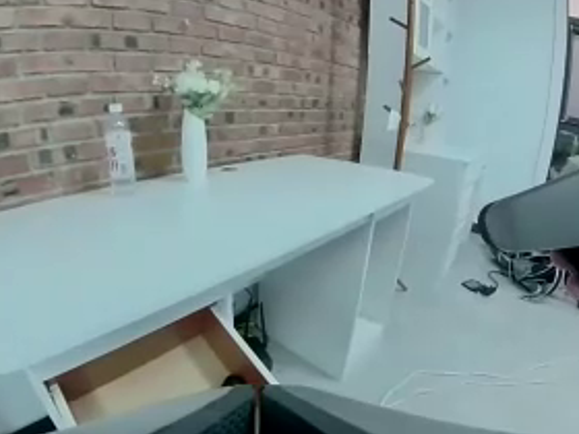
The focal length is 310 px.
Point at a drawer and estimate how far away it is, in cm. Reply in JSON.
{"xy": [187, 358], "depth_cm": 54.6}
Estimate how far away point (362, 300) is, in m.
1.256
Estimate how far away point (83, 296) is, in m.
0.349
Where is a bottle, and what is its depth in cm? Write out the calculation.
Position in the image: (112, 127)
Endpoints: (114, 103), (123, 188)
Span in the image = sqrt((123 - 114)**2 + (188 - 103)**2) = 85 px
Physical span ~ 20.3 cm
Depth = focal length * physical span / span in the image = 310 * 20.3 / 85 = 74.0 cm
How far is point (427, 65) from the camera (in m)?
1.542
